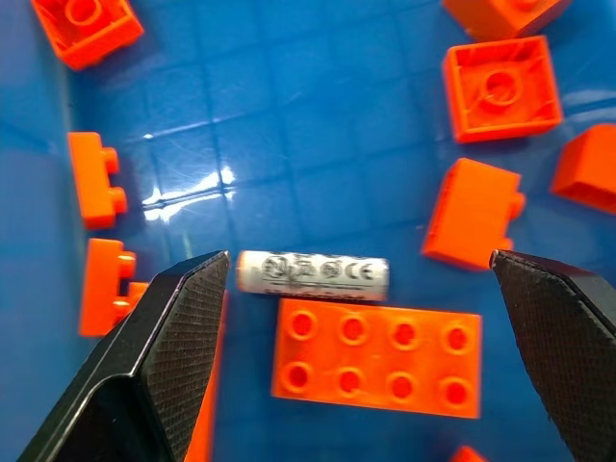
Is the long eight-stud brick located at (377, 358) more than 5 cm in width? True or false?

False

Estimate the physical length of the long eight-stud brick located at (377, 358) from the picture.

Roughly 6.0 cm at its longest.

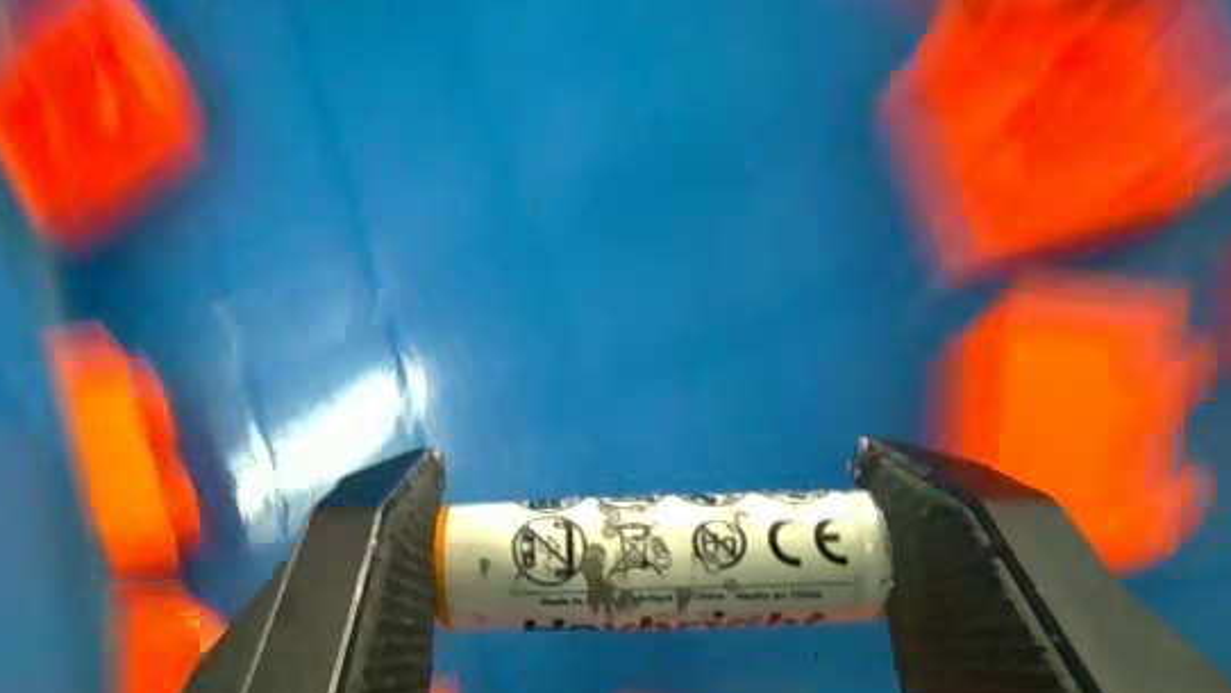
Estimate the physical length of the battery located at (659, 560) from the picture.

Roughly 4.7 cm at its longest.

